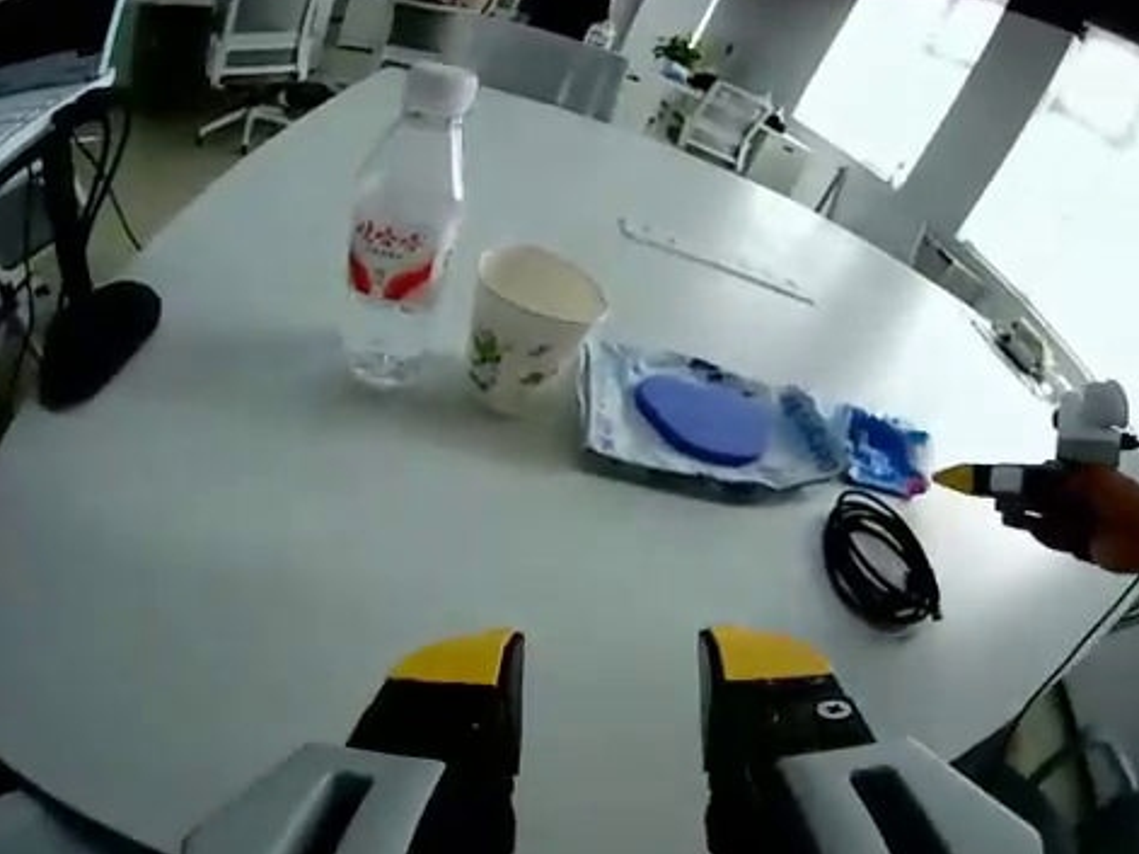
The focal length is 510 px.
| depth at the paper cup (mm) | 249 |
| depth at the blue disc (mm) | 341 |
| depth at the white round table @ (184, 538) (mm) | 162 |
| depth at the blue tissue pack (mm) | 427 |
| depth at the long flat strip (mm) | 603 |
| the paper cup physical width (mm) | 63 |
| approx. length of the paper cup (mm) | 91 |
